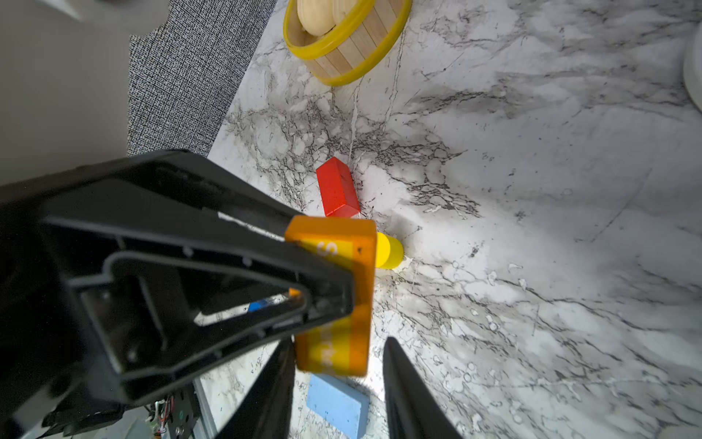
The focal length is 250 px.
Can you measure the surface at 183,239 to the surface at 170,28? Approximately 62.9 centimetres.
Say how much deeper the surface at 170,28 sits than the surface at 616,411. Approximately 35.2 centimetres.
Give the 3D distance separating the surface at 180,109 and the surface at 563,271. Approximately 68.8 centimetres.
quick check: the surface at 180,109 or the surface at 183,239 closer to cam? The surface at 183,239.
